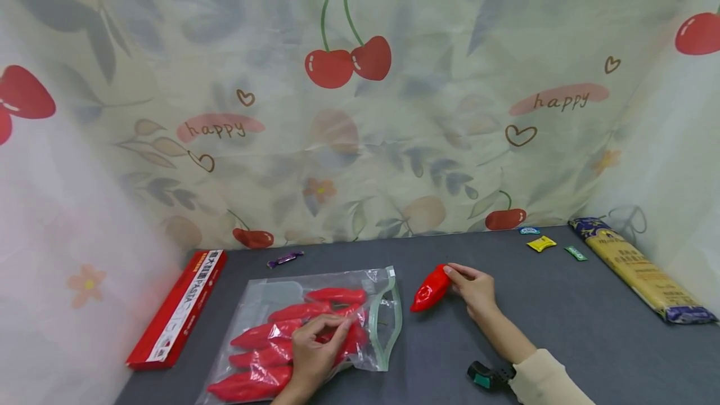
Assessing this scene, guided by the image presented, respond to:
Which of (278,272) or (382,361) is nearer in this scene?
(382,361)

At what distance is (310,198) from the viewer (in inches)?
24.48

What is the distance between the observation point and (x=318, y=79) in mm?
470

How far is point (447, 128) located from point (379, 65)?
0.18m

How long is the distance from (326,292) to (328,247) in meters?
0.17

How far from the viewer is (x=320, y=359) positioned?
38.6 centimetres

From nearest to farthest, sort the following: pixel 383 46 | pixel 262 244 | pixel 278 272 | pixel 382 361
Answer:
pixel 382 361, pixel 383 46, pixel 278 272, pixel 262 244

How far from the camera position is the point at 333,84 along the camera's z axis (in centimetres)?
47.6

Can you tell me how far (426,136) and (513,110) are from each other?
16.5cm

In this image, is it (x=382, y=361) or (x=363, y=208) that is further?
(x=363, y=208)

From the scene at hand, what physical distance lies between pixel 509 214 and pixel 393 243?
29.8 cm

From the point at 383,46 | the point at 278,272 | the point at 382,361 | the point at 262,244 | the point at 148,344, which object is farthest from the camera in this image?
the point at 262,244

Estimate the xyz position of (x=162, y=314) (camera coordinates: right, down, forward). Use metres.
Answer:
(-0.379, 0.240, 0.541)

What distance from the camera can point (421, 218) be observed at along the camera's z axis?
686 millimetres

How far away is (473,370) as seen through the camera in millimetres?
423

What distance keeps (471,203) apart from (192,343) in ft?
2.15

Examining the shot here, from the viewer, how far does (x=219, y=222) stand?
68.2 cm

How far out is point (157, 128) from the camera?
52.0 cm

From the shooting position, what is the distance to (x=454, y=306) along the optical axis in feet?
1.81

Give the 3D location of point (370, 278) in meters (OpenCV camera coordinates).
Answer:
(0.024, 0.173, 0.573)

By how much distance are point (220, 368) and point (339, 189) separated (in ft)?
1.35

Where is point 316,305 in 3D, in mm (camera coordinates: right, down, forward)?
(-82, 220, 538)

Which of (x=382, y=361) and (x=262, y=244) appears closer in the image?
(x=382, y=361)
